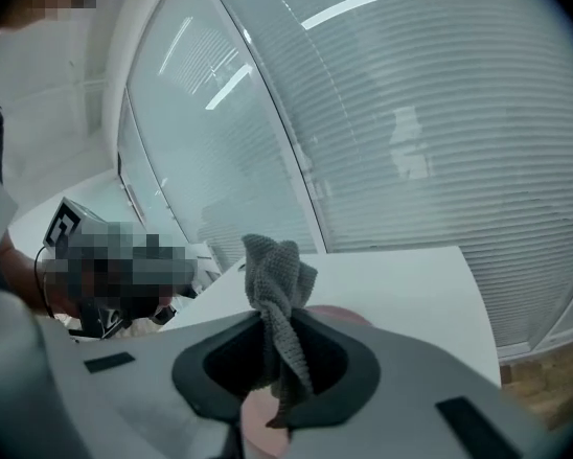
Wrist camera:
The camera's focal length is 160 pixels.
**Question:** Of the surface at (152, 110) and the surface at (222, 96), which sits deeper in the scene?
**Answer:** the surface at (152, 110)

**Question:** In this image, is the surface at (147, 156) over 0.42 m away from the camera? True or false?
**Answer:** true

**Question:** Can you tell how far the surface at (319, 324) is from the camera?
**Answer:** 0.076 m

